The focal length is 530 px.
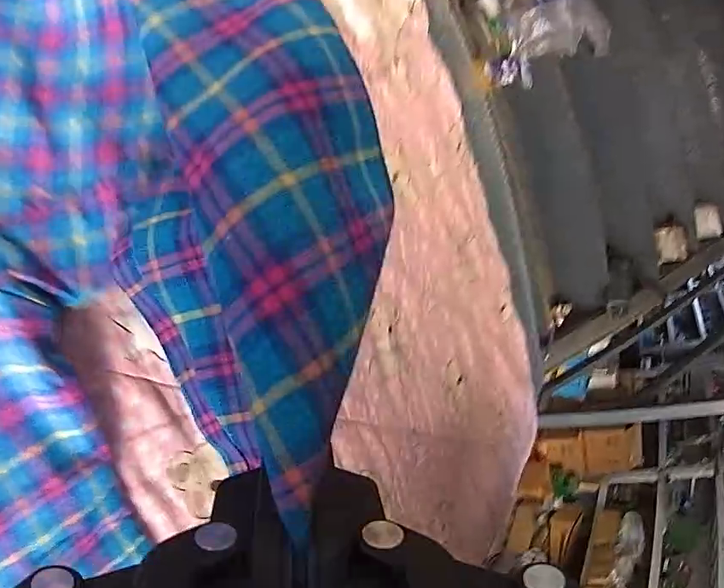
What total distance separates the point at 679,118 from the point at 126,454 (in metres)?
2.121

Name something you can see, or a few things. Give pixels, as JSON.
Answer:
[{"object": "pink bedspread", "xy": [437, 302]}]

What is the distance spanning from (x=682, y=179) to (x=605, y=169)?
427 millimetres

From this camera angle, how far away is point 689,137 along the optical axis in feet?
5.598

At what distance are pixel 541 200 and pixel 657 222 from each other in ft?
2.012

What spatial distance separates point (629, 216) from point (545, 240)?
424mm

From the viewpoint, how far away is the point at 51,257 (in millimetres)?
171

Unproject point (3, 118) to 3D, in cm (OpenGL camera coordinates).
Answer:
(-13.4, 6.8, -15.7)

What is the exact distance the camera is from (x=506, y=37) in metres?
1.360

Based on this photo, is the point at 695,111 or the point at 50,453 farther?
the point at 695,111

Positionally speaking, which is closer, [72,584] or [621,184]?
[72,584]

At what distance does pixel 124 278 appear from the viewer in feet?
0.609

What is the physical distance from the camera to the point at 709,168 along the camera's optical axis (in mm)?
1774

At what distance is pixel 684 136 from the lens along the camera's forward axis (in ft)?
5.578

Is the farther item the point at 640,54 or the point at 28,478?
the point at 640,54

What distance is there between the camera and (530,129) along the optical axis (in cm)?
151.6

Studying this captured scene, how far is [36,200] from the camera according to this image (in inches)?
6.54

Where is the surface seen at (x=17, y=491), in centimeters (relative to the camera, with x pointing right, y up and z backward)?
(-12.3, -7.4, -15.1)
